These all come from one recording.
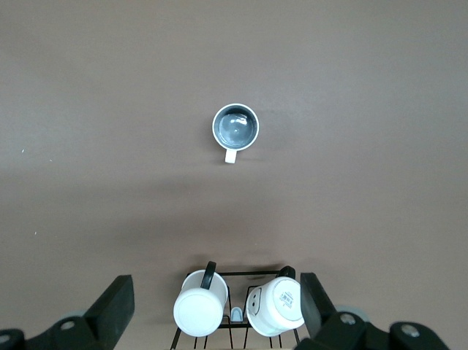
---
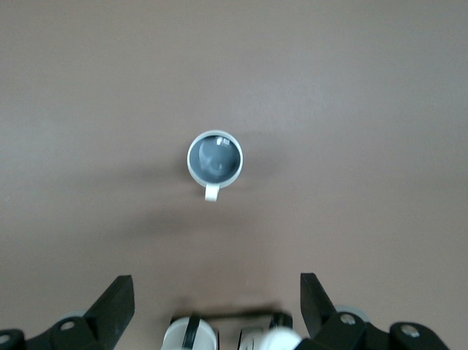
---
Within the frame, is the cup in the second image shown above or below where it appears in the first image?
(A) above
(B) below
A
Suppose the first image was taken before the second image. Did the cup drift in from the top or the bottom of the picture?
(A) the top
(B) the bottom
B
